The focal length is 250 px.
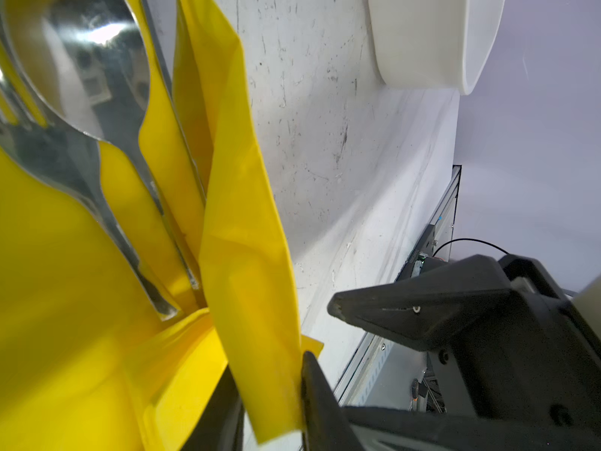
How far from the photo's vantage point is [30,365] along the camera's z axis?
7.6 centimetres

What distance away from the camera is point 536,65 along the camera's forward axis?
47.2 cm

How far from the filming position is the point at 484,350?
135 mm

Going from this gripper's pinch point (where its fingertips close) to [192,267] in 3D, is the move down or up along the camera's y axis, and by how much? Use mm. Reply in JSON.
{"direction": "up", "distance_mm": 31}

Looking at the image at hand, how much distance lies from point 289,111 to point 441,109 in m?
0.359

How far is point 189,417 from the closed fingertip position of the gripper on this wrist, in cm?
5.4

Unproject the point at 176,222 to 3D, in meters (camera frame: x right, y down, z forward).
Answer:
(-0.054, -0.001, 0.105)

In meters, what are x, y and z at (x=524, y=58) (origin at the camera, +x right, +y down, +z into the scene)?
(0.382, -0.268, 0.473)

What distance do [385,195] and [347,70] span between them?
0.146m

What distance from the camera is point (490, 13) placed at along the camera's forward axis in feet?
0.852

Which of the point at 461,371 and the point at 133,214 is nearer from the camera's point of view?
the point at 133,214

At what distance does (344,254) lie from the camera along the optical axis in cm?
24.6

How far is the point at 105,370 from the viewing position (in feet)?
0.308

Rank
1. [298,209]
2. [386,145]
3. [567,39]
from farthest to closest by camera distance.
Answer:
1. [567,39]
2. [386,145]
3. [298,209]

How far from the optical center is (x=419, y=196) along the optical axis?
1.339 feet

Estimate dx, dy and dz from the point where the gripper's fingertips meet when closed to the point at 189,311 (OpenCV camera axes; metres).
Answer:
(-0.043, -0.011, 0.024)

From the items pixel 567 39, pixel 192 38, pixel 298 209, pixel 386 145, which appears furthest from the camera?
pixel 567 39

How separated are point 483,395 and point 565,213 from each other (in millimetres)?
658

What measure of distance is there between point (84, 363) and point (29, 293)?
0.032m

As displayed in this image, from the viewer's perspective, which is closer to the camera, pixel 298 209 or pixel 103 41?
pixel 103 41

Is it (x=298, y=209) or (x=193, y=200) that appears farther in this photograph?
(x=298, y=209)

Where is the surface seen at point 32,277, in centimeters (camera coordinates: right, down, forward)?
(-8.5, 1.6, 7.2)

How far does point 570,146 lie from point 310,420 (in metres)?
0.684

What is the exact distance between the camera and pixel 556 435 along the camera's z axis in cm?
9.0

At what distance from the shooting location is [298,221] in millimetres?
179

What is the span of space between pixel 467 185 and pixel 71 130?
2.454ft

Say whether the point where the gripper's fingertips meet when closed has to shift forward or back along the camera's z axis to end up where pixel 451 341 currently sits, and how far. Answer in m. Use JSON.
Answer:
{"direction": "forward", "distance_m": 0.055}
